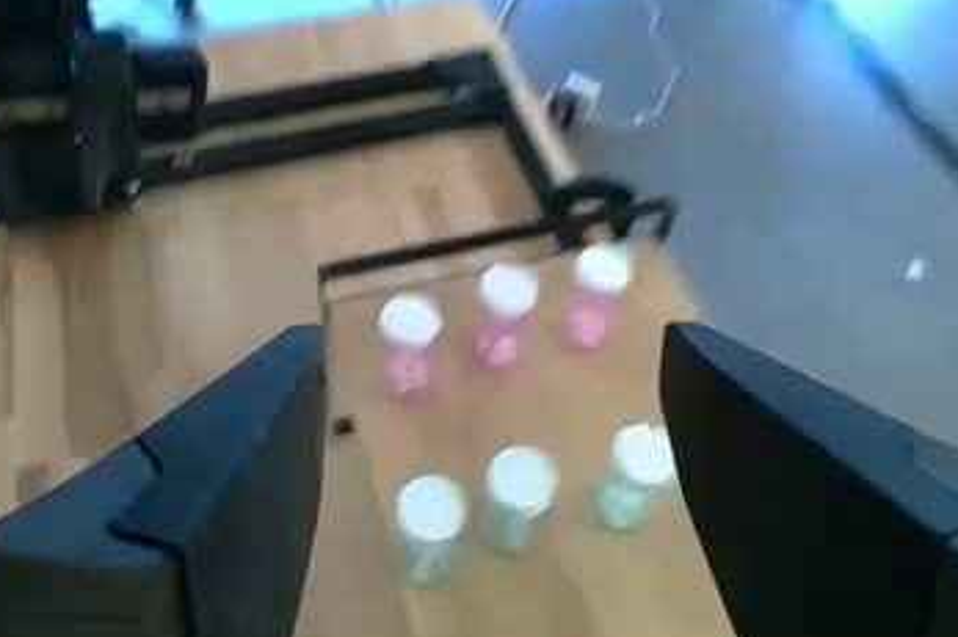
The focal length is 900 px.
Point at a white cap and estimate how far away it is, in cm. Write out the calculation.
Location: (520, 475)
Edge pixels: (487, 479), (556, 479)
Apparent size = 556 − 487 = 69 px
Physical size ≈ 2.8 cm
Distance from the camera = focal length × physical size / apparent size = 900 × 2.8 / 69 = 36.5 cm
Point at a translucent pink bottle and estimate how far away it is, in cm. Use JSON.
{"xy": [605, 260], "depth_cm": 43.9}
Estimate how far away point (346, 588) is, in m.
0.54
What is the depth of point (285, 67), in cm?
83.1
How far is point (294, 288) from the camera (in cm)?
67.7
